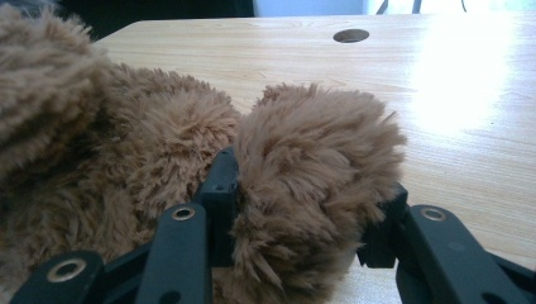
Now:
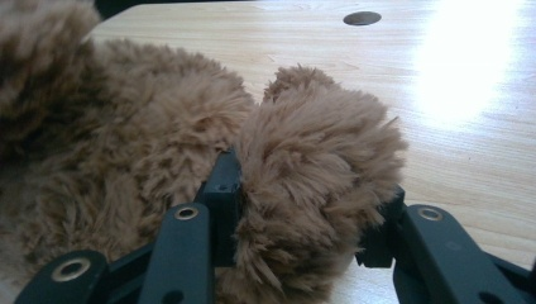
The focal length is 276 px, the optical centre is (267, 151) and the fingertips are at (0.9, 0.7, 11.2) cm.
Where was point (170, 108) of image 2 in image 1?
[160, 122]
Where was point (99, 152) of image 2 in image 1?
[98, 169]
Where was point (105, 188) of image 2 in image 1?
[104, 203]
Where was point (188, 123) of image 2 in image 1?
[176, 133]
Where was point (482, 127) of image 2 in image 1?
[459, 142]
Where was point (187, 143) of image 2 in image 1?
[175, 152]
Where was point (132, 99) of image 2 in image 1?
[127, 118]
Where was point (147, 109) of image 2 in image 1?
[141, 126]
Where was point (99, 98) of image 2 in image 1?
[99, 119]
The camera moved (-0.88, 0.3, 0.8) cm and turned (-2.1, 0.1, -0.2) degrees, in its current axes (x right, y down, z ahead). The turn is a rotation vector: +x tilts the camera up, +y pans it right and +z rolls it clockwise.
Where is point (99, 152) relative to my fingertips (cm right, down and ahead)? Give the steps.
In image 1: (98, 169)
Lens distortion: small
Without the rotation = (98, 169) rotated by (2.1, -0.1, 0.2) degrees = (98, 158)
Shift in y = 158 − 152 = 6 px, too small to triangulate
Depth ≈ 9.7 cm
Right of the camera = (x − centre x) × depth ÷ focal length = (99 − 267) × 9.7 ÷ 276 = -5.9 cm
Down from the camera = (y − centre y) × depth ÷ focal length = (152 − 151) × 9.7 ÷ 276 = 0.0 cm
Offset = (right, down, depth) − fingertips = (-5.9, 0.0, 9.7) − (0.9, 0.7, 11.2) = (-6.8, -0.7, -1.5) cm
Would closing now pinch that exact spot? no
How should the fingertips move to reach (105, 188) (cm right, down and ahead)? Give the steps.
In image 1: (104, 203)
Lens distortion: small
Without the rotation = (104, 203) rotated by (2.1, -0.1, 0.2) degrees = (104, 192)
Shift in y = 192 − 188 = 4 px, too small to triangulate
Depth ≈ 9.3 cm
Right of the camera = (x − centre x) × depth ÷ focal length = (105 − 267) × 9.3 ÷ 276 = -5.5 cm
Down from the camera = (y − centre y) × depth ÷ focal length = (188 − 151) × 9.3 ÷ 276 = 1.2 cm
Offset = (right, down, depth) − fingertips = (-5.5, 1.2, 9.3) − (0.9, 0.7, 11.2) = (-6.4, 0.5, -1.9) cm
Would closing now pinch that exact spot? no
